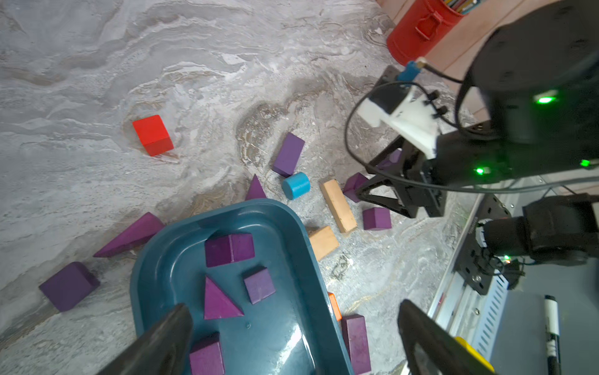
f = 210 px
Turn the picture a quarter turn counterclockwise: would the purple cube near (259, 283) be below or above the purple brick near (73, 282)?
above
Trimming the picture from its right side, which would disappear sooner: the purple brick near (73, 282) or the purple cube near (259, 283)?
the purple cube
